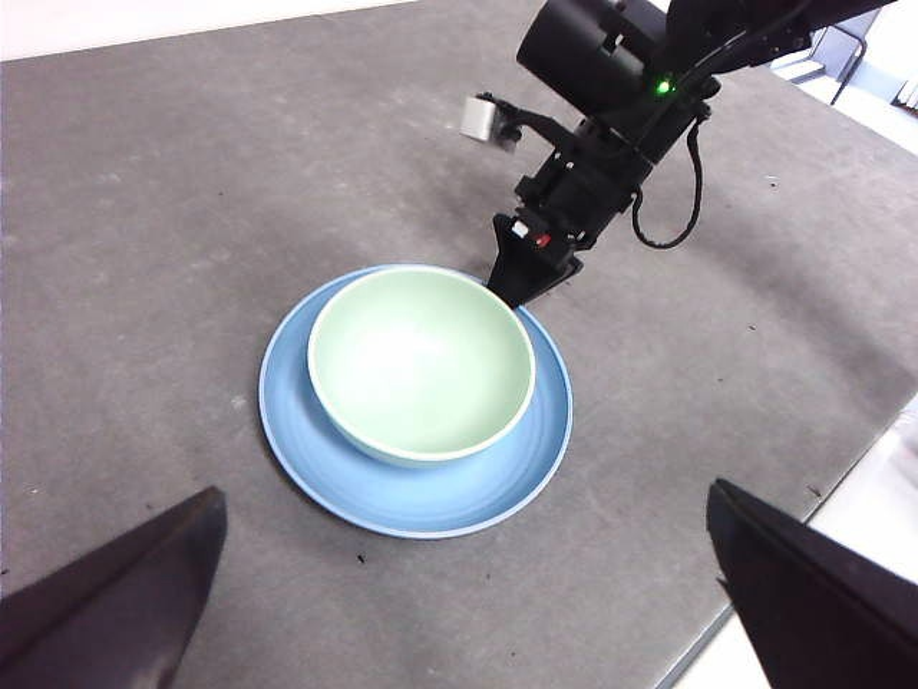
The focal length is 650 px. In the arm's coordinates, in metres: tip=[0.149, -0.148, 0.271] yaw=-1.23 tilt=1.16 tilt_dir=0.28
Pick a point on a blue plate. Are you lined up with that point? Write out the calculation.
Blue plate: pixel (456, 498)
Where the gripper would land if lowered straight down: below the picture
Error right in the picture ≈ 0.025 m
Error up in the picture ≈ 0.155 m
Picture right, in the arm's axes = (cos(yaw), sin(yaw)) = (cos(-1.23), sin(-1.23)) = (0.334, -0.942)
Picture up, in the arm's axes = (-sin(yaw), cos(yaw)) = (0.942, 0.334)
Move = error right × picture right + error up × picture up = 0.025 × (0.334, -0.942) + 0.155 × (0.942, 0.334) = (0.154, 0.028) m
New position = tip + move = (0.149, -0.148) + (0.154, 0.028) = (0.303, -0.120) m
Length of the move = √(0.154² + 0.028²) = 0.157 m
Lined up (within 0.02 m)? 0.157 ≥ 0.02, so no
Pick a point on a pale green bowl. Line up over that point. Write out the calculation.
Pale green bowl: pixel (422, 362)
Where the gripper would land if lowered straight down: below the picture
Error right in the picture ≈ -0.003 m
Error up in the picture ≈ 0.252 m
Picture right, in the arm's axes = (cos(yaw), sin(yaw)) = (cos(-1.23), sin(-1.23)) = (0.334, -0.942)
Picture up, in the arm's axes = (-sin(yaw), cos(yaw)) = (0.942, 0.334)
Move = error right × picture right + error up × picture up = -0.003 × (0.334, -0.942) + 0.252 × (0.942, 0.334) = (0.236, 0.087) m
New position = tip + move = (0.149, -0.148) + (0.236, 0.087) = (0.385, -0.061) m
Length of the move = √(0.236² + 0.087²) = 0.252 m
Lined up before moving (within 0.02 m)? 0.252 ≥ 0.02, so no
